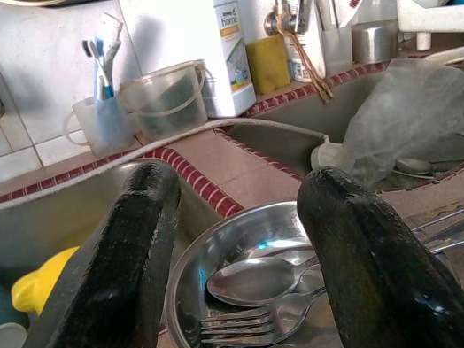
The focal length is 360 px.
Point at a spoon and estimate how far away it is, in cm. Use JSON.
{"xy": [254, 282], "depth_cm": 20.6}
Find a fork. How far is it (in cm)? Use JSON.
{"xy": [264, 326], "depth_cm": 18.0}
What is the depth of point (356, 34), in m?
0.641
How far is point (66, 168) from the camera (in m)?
0.508
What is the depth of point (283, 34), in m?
0.599
